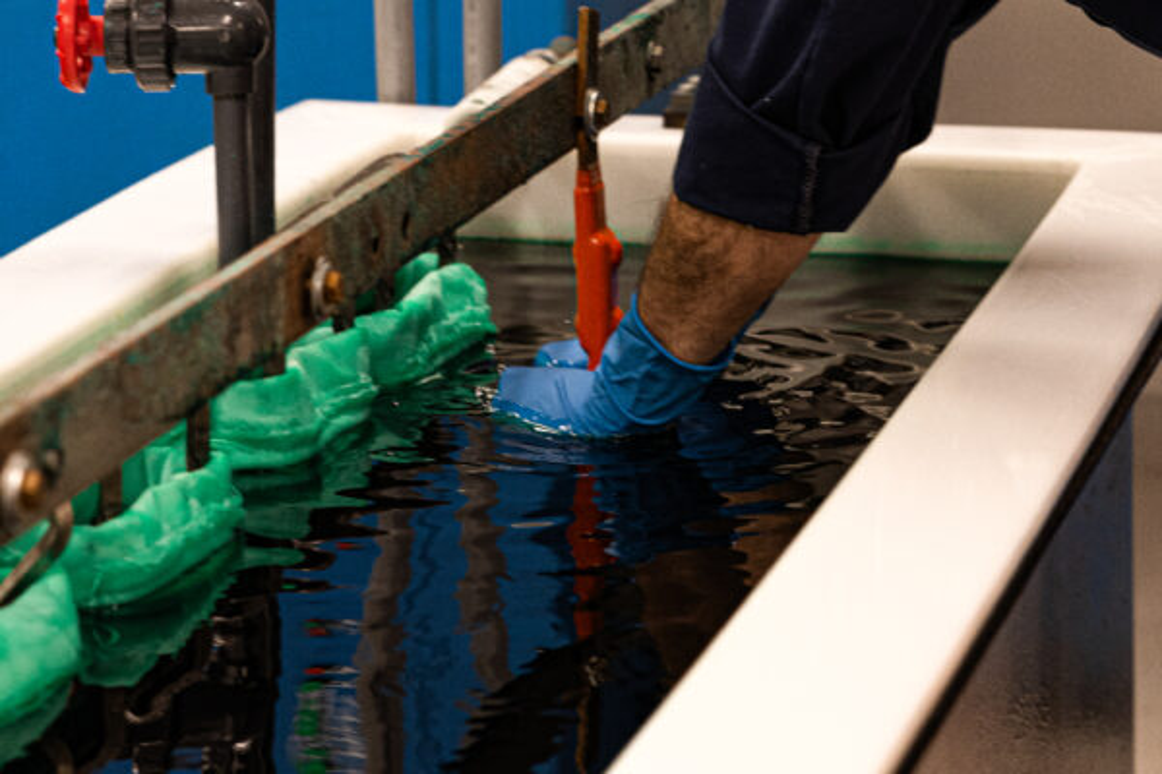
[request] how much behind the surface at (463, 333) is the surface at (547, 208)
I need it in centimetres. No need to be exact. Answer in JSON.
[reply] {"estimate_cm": 34}
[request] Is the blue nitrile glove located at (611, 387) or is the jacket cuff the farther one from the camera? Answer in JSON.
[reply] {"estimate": "blue nitrile glove"}
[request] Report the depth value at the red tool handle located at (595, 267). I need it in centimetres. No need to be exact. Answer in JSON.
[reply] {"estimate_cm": 198}
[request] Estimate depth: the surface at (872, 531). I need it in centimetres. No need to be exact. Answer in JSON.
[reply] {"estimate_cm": 138}
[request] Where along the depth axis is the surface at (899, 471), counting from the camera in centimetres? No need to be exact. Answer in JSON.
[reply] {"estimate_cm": 145}
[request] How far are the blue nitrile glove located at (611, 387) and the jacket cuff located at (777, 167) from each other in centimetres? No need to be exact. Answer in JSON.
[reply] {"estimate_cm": 31}
